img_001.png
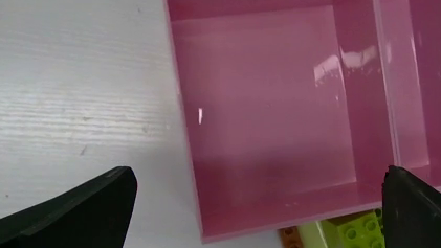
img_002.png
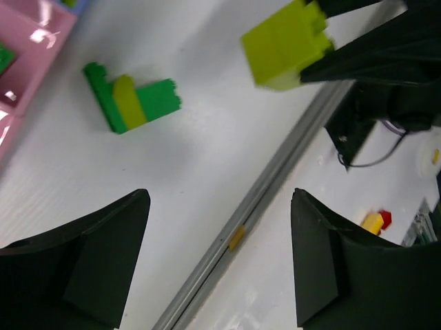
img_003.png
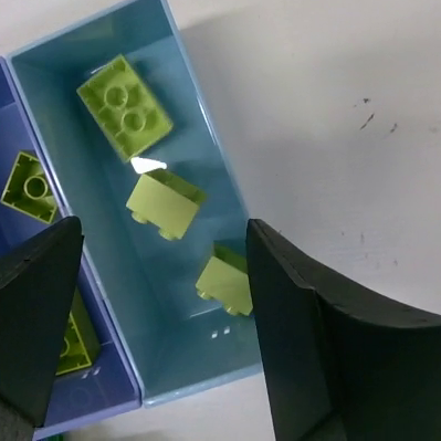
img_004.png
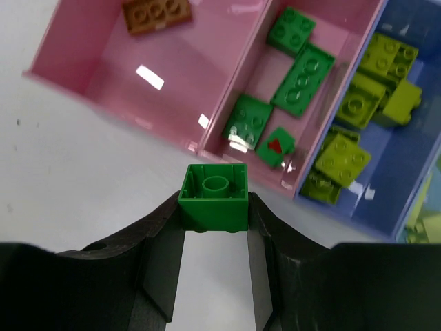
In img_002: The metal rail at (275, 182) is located 27.7 cm from the end effector's fingertips.
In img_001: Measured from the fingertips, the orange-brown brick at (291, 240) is 21.6 cm away.
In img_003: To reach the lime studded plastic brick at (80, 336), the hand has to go left.
